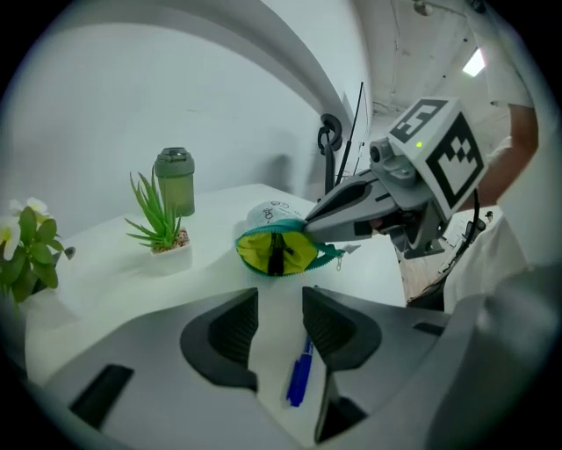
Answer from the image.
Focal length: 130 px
Of the green lidded cup at pixel (x=175, y=181) and the small potted plant at pixel (x=158, y=224), the camera is farther from the green lidded cup.
The estimated distance from the point at (x=226, y=205) to the small potted plant at pixel (x=158, y=224) is 258 mm.
Taking depth into account, the green lidded cup at pixel (x=175, y=181) and the point at (x=248, y=154) are 464 mm apart.
Relative to the camera, the point at (x=226, y=205) sits at a depth of 367 mm.
